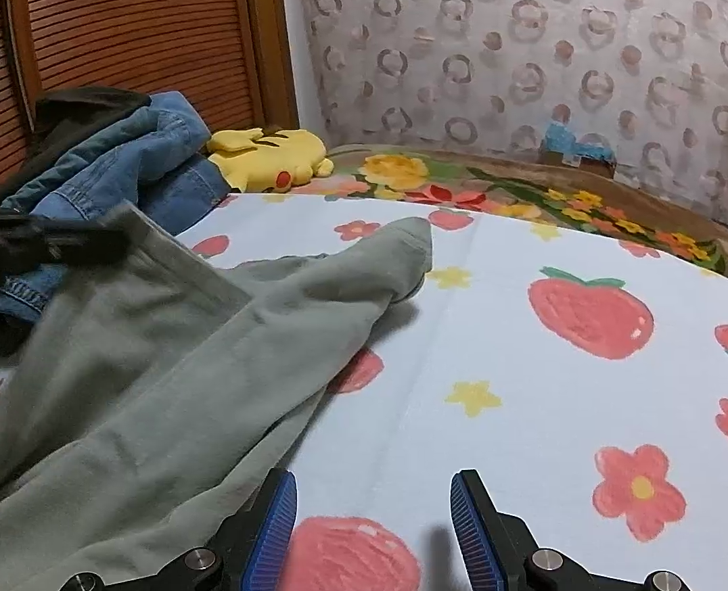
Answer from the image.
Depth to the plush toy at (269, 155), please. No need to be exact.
3ft

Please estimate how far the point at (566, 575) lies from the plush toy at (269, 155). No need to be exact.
4ft

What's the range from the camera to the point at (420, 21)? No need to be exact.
5ft

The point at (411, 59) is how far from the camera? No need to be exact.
6ft

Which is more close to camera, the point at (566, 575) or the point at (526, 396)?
the point at (566, 575)

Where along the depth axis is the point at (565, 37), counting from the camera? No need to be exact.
5ft

